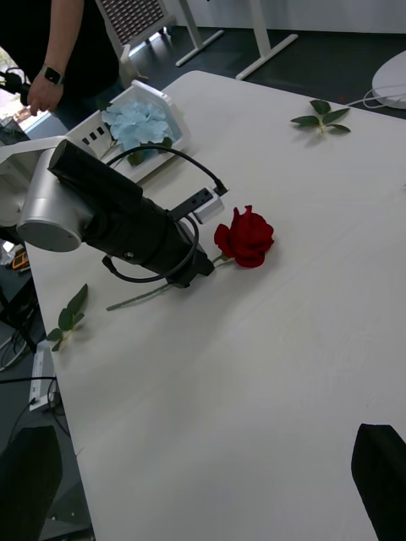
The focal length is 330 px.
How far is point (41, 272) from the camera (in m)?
0.750
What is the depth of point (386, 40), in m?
2.042
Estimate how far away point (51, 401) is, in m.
1.421
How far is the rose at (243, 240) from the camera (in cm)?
50.1
